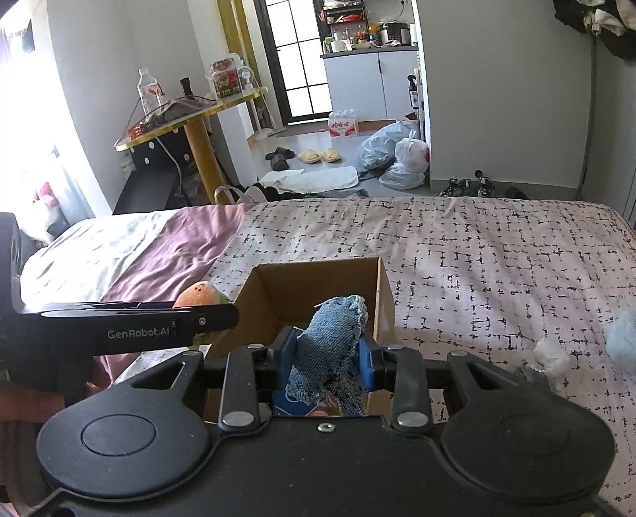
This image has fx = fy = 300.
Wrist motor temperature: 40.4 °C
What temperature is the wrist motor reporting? The wrist motor is reporting 40.4 °C.
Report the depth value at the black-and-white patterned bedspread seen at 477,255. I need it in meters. 0.445 meters
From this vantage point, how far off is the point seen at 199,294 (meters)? 0.215 meters
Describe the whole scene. A black gripper holds a piece of frayed blue fabric over an open cardboard box on a bed with a patterned cover. Behind the bed are a yellow-edged table, some plastic bags and slippers on the floor. Further back there is a white cabinet with items on top beside a black-framed glass door.
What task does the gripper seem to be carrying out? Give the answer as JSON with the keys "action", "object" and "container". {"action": "moving into or out of", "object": "blue fabric item", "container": "cardboard box"}
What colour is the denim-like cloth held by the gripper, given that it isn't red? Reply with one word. Blue
